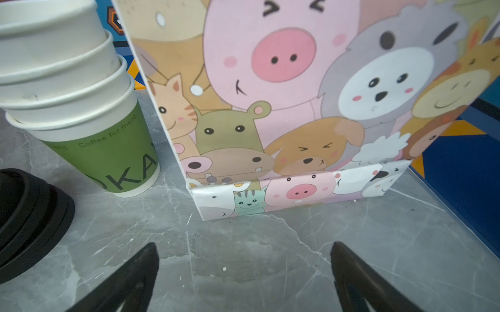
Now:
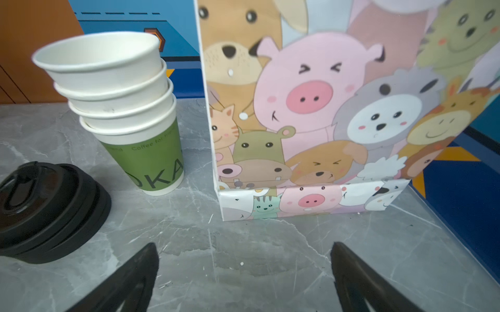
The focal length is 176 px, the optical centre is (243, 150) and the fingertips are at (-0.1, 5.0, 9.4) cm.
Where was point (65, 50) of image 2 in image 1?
out of view
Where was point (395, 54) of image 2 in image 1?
out of view
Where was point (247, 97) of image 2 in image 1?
[194, 60]
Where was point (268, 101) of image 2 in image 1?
[226, 64]
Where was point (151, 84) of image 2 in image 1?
[88, 61]
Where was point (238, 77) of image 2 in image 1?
[174, 27]
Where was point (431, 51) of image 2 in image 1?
out of view
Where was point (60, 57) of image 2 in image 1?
out of view
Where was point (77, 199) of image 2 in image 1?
[22, 209]
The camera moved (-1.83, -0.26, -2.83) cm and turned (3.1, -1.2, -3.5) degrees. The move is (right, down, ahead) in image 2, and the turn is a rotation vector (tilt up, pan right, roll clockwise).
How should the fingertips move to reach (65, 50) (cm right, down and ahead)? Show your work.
Same point in image 1: out of view, so can't triangulate
Depth by eye ≈ 15.2 cm
Right of the camera ≈ -15.4 cm
Down from the camera ≈ -8.2 cm
From the fingertips = (right, down, depth) - fingertips = (-15.4, -8.2, 15.2) - (-0.1, 5.0, 9.4) = (-15.3, -13.2, 5.8) cm
Between the fingers? no
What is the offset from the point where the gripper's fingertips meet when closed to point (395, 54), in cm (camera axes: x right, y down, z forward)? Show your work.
Same point in image 1: out of view, so can't triangulate
Depth by eye ≈ 9.3 cm
Right of the camera ≈ 8.1 cm
Down from the camera ≈ -4.8 cm
From the fingertips = (right, down, depth) - fingertips = (8.1, -4.8, 9.3) - (-0.1, 5.0, 9.4) = (8.2, -9.8, -0.1) cm
Between the fingers? no
